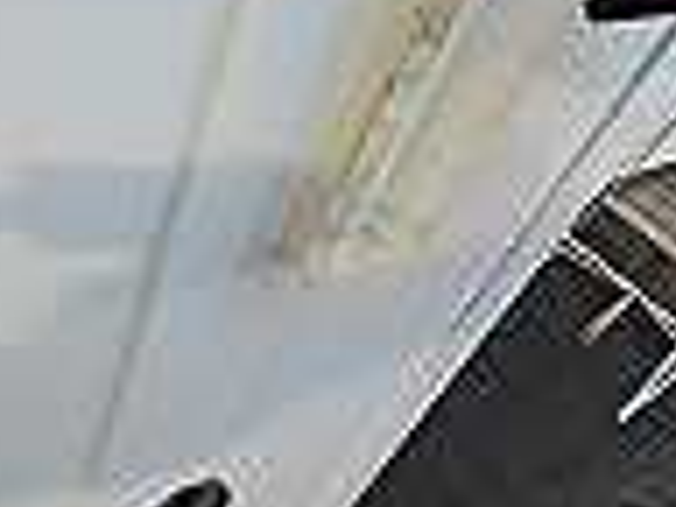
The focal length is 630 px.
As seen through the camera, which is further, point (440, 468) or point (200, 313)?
point (440, 468)

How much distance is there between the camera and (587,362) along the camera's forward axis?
1.922m

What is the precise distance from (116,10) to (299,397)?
1.239 ft

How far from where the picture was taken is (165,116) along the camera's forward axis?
8.54 inches

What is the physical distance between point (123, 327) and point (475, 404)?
1443mm

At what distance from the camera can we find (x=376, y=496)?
131.5 cm

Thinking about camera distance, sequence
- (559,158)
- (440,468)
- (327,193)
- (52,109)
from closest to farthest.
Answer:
1. (52,109)
2. (327,193)
3. (559,158)
4. (440,468)

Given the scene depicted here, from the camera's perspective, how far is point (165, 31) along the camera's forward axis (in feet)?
0.634

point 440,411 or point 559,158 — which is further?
point 440,411

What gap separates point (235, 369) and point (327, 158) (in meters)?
0.172

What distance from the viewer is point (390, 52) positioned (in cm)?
24.5

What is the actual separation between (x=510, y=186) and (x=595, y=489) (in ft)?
4.338

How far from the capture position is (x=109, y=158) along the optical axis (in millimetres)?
214

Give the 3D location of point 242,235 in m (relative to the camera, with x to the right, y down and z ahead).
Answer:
(-0.045, -0.008, 0.296)

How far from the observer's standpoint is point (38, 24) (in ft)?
0.547

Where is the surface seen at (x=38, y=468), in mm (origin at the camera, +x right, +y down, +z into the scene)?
(-158, 113, 326)

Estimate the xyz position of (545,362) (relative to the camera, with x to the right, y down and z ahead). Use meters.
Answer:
(0.590, 0.311, 1.847)

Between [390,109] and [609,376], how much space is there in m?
1.877

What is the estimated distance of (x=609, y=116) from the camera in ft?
1.690

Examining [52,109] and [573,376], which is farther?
[573,376]

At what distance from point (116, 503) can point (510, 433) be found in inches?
52.41

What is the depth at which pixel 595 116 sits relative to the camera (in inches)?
19.42

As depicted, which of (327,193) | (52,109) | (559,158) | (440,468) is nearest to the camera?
(52,109)
